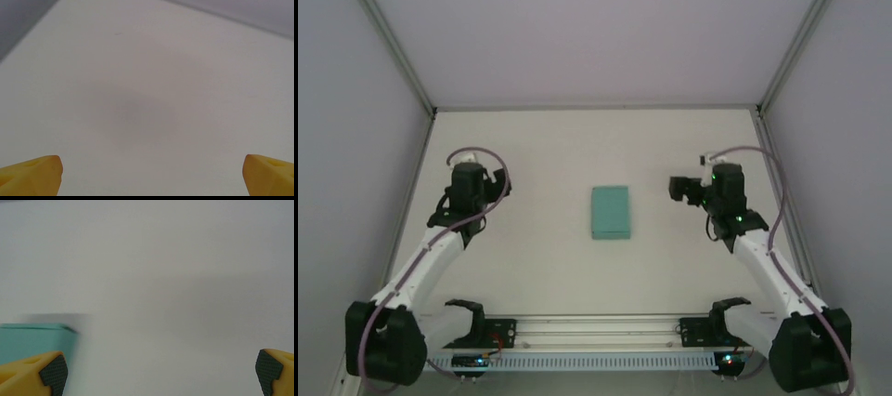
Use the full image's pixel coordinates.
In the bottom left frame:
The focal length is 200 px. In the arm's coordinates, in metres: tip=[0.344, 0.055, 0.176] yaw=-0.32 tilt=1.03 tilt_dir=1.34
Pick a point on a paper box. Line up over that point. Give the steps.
Paper box: at (35, 341)
Where the gripper would land: (182, 389)
Error right in the picture ≈ -0.189 m
Error up in the picture ≈ 0.055 m
Picture right, in the arm's axes = (cos(yaw), sin(yaw)) = (cos(-0.32), sin(-0.32)) = (0.949, -0.315)
Picture up, in the arm's axes = (-sin(yaw), cos(yaw)) = (0.315, 0.949)
Move = error right × picture right + error up × picture up = -0.189 × (0.949, -0.315) + 0.055 × (0.315, 0.949) = (-0.162, 0.112) m
New position = tip + move = (0.344, 0.055) + (-0.162, 0.112) = (0.182, 0.167) m
Distance to move = √((-0.162)² + 0.112²) = 0.197 m
Lined up to begin with (within 0.02 m)? 0.197 ≥ 0.02, so no
